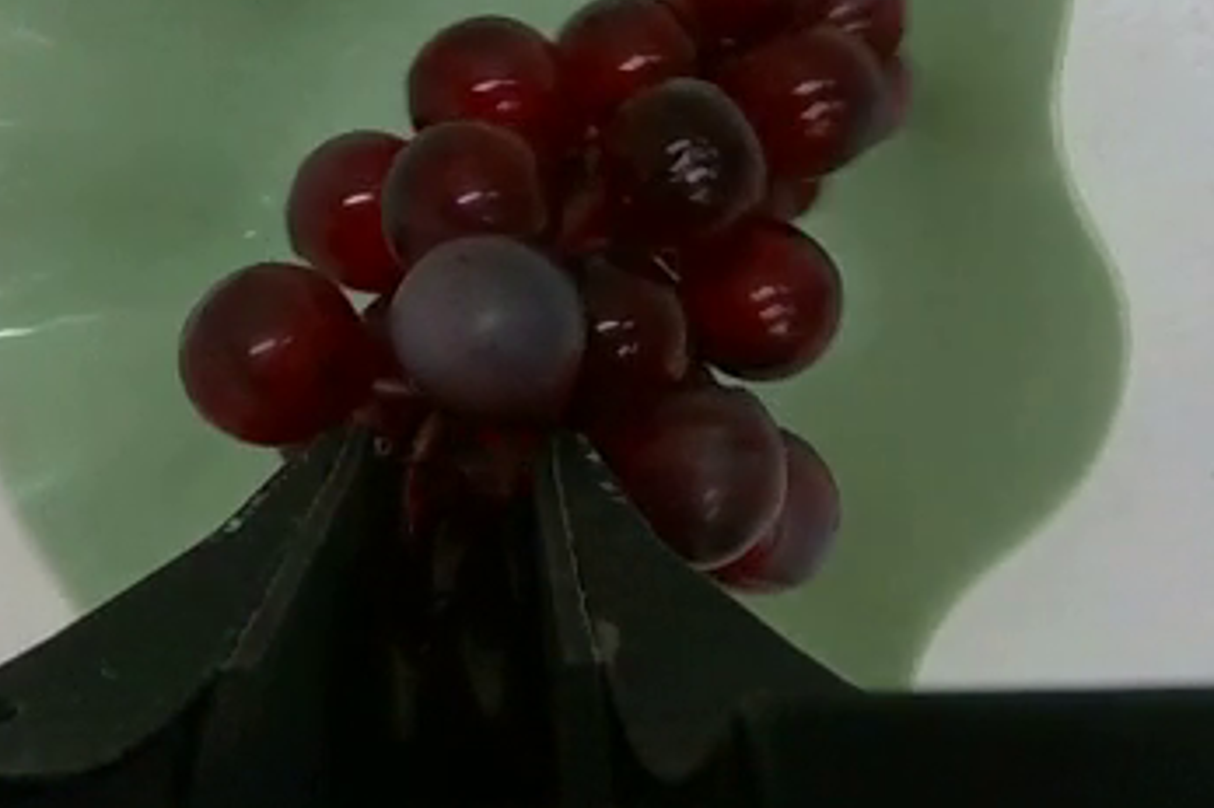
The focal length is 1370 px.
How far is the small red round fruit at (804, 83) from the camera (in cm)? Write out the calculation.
True size ≈ 1.7 cm
Endpoints: (778, 38), (848, 159)
Size in the image = sqrt((848 - 778)^2 + (159 - 38)^2) = 140 px
Distance from the camera = focal length * true size / size in the image = 1370 * 1.7 / 140 = 16.6 cm
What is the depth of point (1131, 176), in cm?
24.8
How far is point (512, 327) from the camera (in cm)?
13.4
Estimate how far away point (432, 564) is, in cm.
13.2
